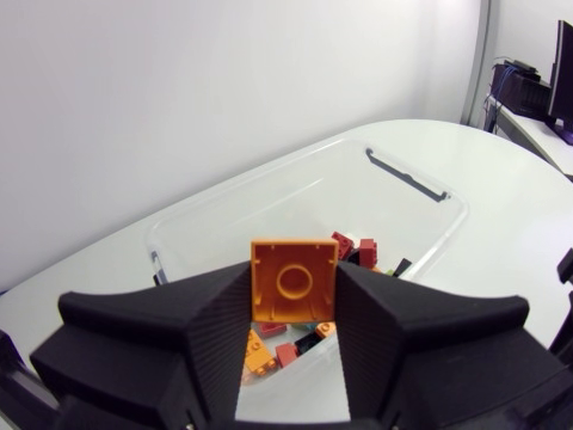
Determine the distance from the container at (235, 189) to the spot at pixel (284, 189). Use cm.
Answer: ~6.1 cm
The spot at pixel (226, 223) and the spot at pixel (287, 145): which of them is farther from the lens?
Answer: the spot at pixel (287, 145)
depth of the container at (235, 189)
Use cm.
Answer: ~27.5 cm
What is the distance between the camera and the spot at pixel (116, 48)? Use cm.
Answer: ~30.9 cm
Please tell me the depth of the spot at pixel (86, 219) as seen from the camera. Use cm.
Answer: ~43.4 cm
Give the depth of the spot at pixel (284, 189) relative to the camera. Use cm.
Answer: ~31.0 cm
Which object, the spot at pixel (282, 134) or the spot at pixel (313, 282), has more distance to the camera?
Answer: the spot at pixel (282, 134)
